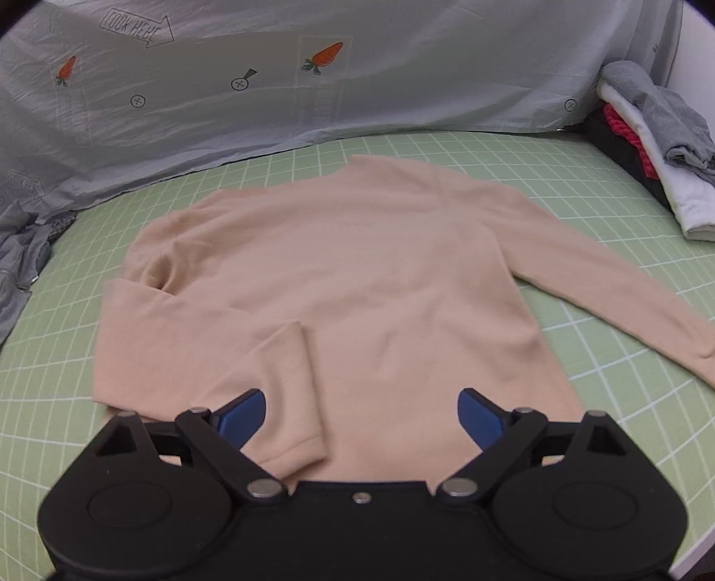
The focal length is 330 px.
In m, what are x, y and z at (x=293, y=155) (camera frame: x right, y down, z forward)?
(-0.115, -0.252, 0.489)

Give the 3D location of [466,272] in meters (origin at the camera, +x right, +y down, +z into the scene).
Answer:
(0.087, -0.033, 0.276)

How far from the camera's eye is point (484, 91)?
471mm

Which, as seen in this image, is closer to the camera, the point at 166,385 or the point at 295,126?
the point at 166,385

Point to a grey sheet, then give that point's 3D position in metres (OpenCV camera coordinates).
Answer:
(358, 90), at (-0.011, -0.364, 0.462)

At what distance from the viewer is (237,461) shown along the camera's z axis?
0.205 ft

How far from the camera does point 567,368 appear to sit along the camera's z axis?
0.725 ft

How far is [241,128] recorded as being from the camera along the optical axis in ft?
1.606

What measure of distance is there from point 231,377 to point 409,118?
507 millimetres

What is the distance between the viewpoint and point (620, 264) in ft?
0.944

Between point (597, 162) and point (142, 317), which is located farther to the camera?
point (597, 162)

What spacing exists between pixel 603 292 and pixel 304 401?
0.942 ft

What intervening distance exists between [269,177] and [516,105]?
1.515 ft

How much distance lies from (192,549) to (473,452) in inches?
7.21

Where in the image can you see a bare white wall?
(697, 49)

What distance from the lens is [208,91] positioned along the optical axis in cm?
41.8

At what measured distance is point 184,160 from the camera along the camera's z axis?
494 mm

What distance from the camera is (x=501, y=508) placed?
4.7cm

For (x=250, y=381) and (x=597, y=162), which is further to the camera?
(x=597, y=162)
